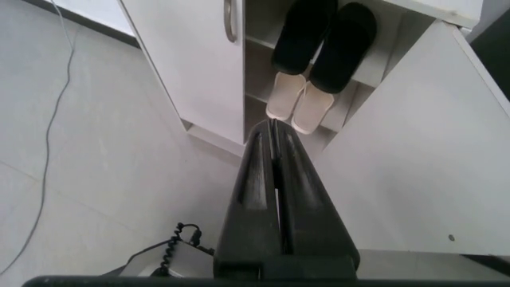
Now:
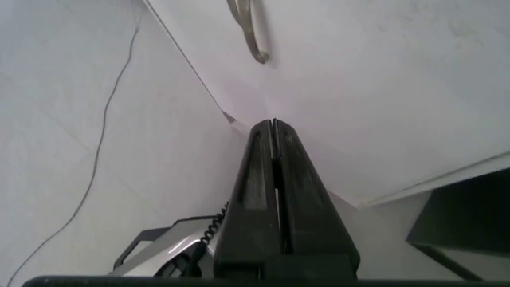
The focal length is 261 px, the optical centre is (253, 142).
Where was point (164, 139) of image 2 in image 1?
[121, 153]
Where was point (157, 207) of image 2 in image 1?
[123, 219]
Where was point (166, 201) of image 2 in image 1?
[132, 211]
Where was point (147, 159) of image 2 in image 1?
[105, 175]
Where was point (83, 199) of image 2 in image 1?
[33, 228]
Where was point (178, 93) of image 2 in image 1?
[128, 110]
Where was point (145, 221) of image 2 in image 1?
[111, 235]
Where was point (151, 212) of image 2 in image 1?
[116, 225]
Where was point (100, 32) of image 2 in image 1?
[26, 55]
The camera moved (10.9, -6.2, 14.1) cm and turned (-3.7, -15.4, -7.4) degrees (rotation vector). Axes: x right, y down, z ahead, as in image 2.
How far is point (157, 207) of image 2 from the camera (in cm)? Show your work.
Same point in image 1: (123, 219)
Lens distortion: small
Without the rotation = (123, 219) rotated by (3.7, 15.4, 7.4) degrees = (196, 184)
Shift in x = 196 - 157 = 39 px
Pixels from centre = 196 - 253 = -57 px
Depth = (focal length * move right - pixels from centre * move ahead) / shift = (261 * 10.9 - (-57) * 14.1) / 39 = (2844.9 - (-803.7)) / 39 = 3648.6 / 39 = 93.6 cm
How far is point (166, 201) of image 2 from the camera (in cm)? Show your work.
Same point in image 1: (132, 211)
Lens distortion: small
Without the rotation = (132, 211) rotated by (3.7, 15.4, 7.4) degrees = (204, 178)
Shift in x = 204 - 166 = 38 px
Pixels from centre = 204 - 253 = -49 px
Depth = (focal length * move right - pixels from centre * move ahead) / shift = (261 * 10.9 - (-49) * 14.1) / 38 = (2844.9 - (-690.9)) / 38 = 3535.8 / 38 = 93.0 cm
